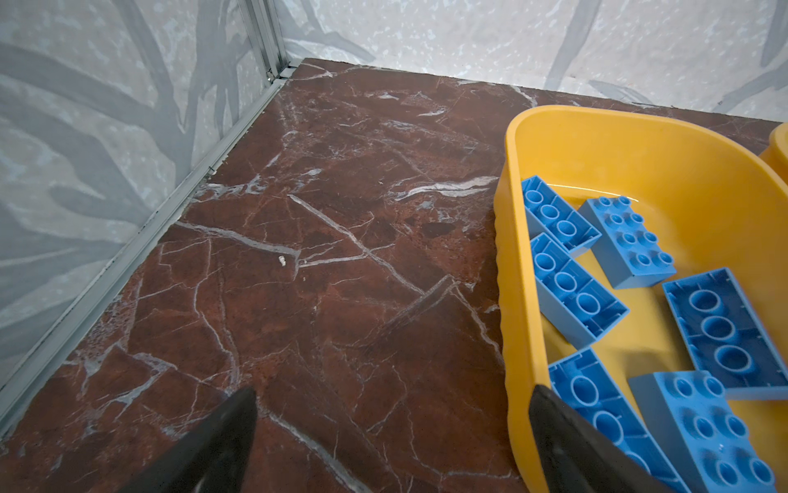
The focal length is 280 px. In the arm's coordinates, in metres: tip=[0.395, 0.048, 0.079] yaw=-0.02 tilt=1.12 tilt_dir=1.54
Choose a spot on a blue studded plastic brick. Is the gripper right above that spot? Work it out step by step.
Blue studded plastic brick: pixel (704, 317)
Spot straight below the gripper: (388, 429)
Error right in the image ≈ 0.193 m
Error up in the image ≈ 0.050 m
Image right, in the arm's axes = (cos(yaw), sin(yaw)) = (cos(-0.02), sin(-0.02)) = (1.000, -0.020)
Image up, in the arm's axes = (-sin(yaw), cos(yaw)) = (0.020, 1.000)
Move = error right × image right + error up × image up = 0.193 × (1.000, -0.020) + 0.050 × (0.020, 1.000) = (0.194, 0.046) m
New position = tip + move = (0.395, 0.048) + (0.194, 0.046) = (0.589, 0.094) m
Length of the move = √(0.194² + 0.046²) = 0.199 m
Lined up (within 0.02 m)? 0.199 ≥ 0.02, so no
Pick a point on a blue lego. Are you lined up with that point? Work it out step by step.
Blue lego: pixel (633, 261)
Spot straight below the gripper: (388, 429)
Error right in the image ≈ 0.162 m
Error up in the image ≈ 0.083 m
Image right, in the arm's axes = (cos(yaw), sin(yaw)) = (cos(-0.02), sin(-0.02)) = (1.000, -0.020)
Image up, in the arm's axes = (-sin(yaw), cos(yaw)) = (0.020, 1.000)
Move = error right × image right + error up × image up = 0.162 × (1.000, -0.020) + 0.083 × (0.020, 1.000) = (0.164, 0.080) m
New position = tip + move = (0.395, 0.048) + (0.164, 0.080) = (0.559, 0.128) m
Length of the move = √(0.164² + 0.080²) = 0.182 m
Lined up (within 0.02 m)? 0.182 ≥ 0.02, so no
